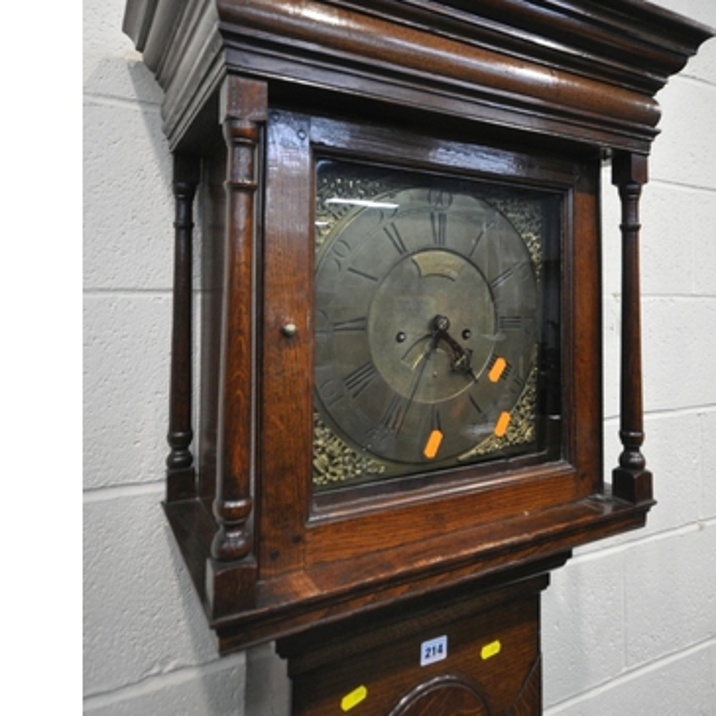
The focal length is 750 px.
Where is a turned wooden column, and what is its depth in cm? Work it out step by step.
Pixel: (238, 351)
Endpoints: (231, 602), (242, 79)
Span in pixels = √((242 − 231)² + (602 − 79)²) = 523 px
Physical span ≈ 39.0 cm
Depth = focal length × physical span ÷ span in pixels = 750 × 39.0 ÷ 523 = 55.9 cm
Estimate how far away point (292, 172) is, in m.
0.609
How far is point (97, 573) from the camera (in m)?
0.765
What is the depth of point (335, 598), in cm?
58.4
